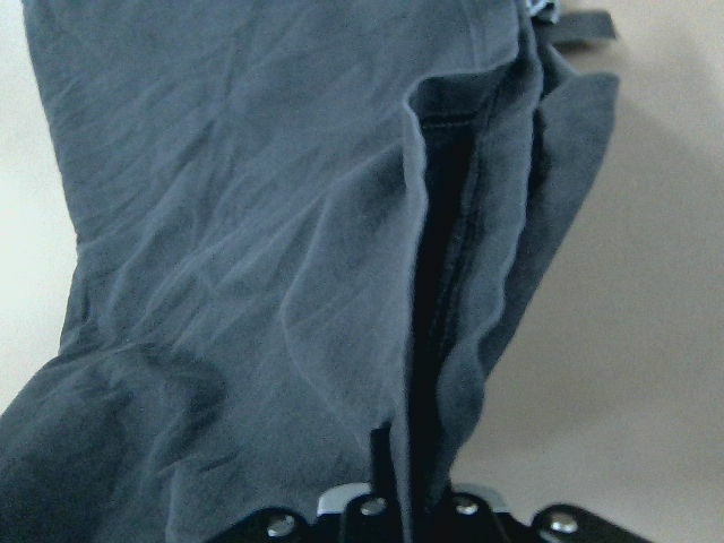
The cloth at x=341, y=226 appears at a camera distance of 20.9cm.
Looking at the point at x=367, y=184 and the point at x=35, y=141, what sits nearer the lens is the point at x=367, y=184.
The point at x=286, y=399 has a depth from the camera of 20.8cm.
